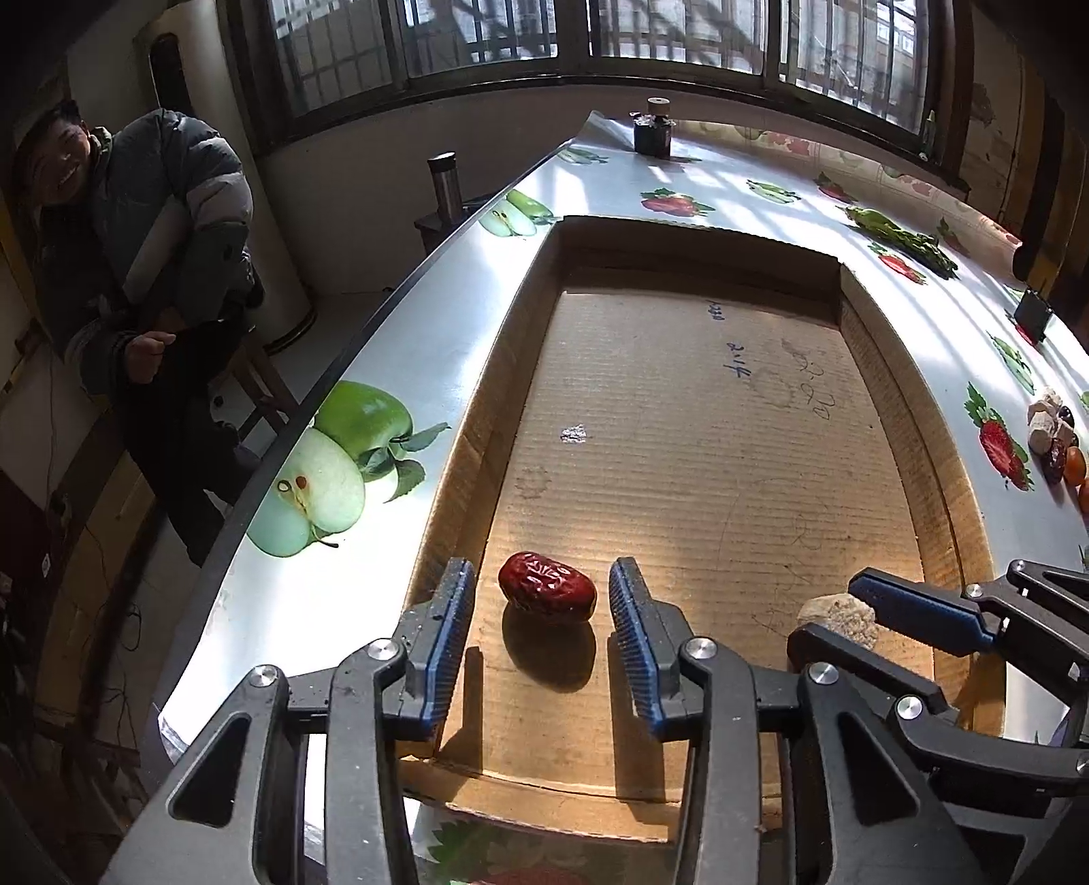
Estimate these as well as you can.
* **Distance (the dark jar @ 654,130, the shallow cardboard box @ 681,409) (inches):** 21.2
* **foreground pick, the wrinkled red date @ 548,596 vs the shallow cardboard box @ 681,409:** wrinkled red date
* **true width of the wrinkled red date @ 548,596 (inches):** 0.7
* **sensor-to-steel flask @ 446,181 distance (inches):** 35.3
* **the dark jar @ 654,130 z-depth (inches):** 17.8
